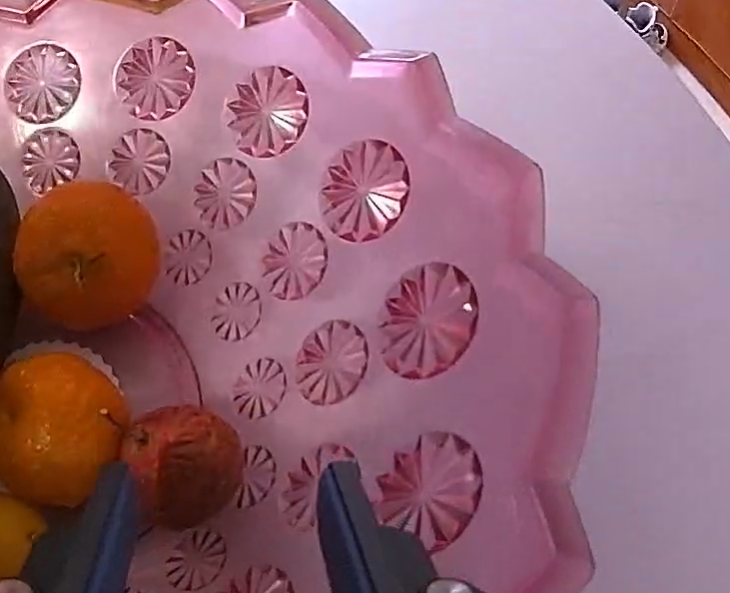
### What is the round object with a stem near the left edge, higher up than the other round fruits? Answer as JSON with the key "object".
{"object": "orange fruit"}

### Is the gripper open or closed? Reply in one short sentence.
The gripper is open.

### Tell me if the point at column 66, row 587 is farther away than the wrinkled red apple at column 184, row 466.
No

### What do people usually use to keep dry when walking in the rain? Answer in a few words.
An umbrella or raincoat

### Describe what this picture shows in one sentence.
A gripper with dark blue fingers is positioned over a pink, scallop-edged plastic tray holding several pieces of fruit on a white surface.

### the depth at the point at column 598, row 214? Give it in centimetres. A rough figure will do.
23

